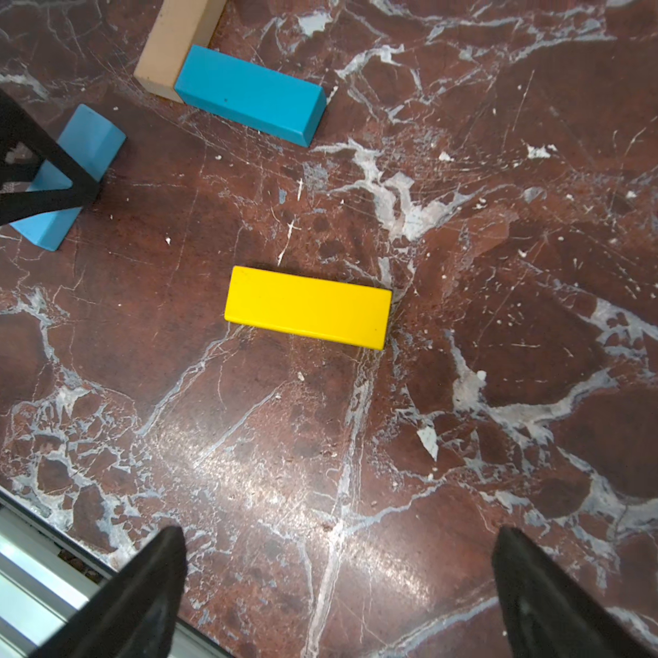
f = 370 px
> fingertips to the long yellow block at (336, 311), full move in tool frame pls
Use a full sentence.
The arm brings its fingertips to the long yellow block at (336, 311) by translating the gripper 0.3 centimetres to the left, 0.6 centimetres up and 12.0 centimetres forward.
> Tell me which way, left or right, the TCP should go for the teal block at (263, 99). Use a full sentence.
Relative to the gripper, the teal block at (263, 99) is on the left.
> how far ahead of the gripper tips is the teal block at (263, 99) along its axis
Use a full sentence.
Ignoring sideways offset, the teal block at (263, 99) is ahead of the fingertips along the tool axis by 18.9 centimetres.
